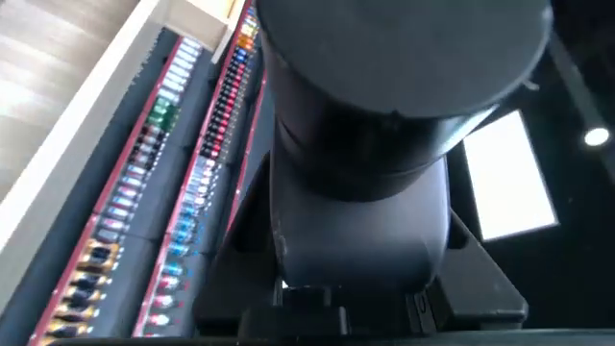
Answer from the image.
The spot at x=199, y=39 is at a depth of 93.3 centimetres.
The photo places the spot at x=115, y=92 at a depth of 60.8 centimetres.
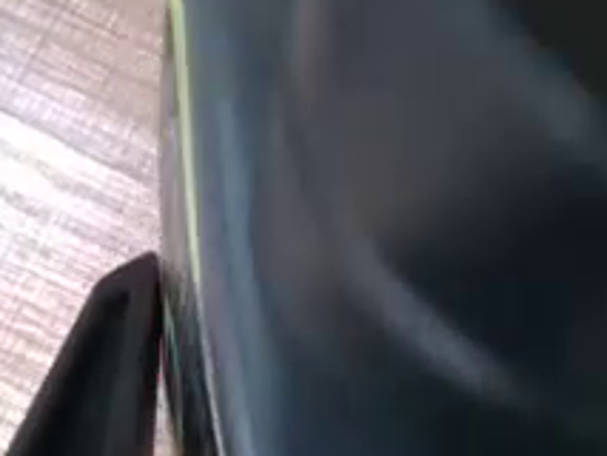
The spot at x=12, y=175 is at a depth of 17.4 centimetres.
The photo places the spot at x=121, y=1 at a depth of 18.7 centimetres.
